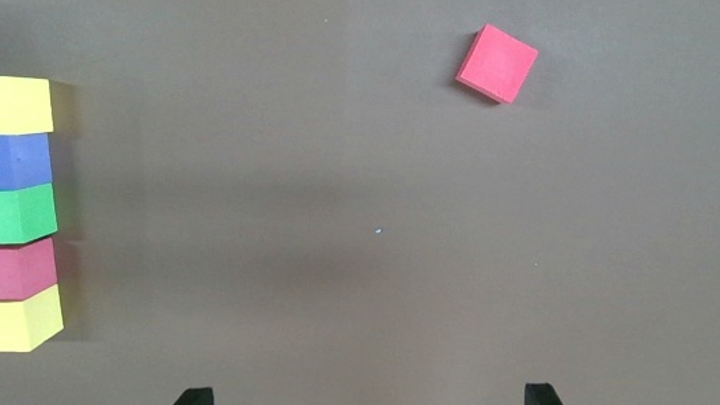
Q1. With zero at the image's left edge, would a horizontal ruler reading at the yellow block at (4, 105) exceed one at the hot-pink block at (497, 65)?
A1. No

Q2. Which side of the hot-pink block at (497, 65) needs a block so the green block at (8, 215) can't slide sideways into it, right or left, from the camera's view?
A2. Left

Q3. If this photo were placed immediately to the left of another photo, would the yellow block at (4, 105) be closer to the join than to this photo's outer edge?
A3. No

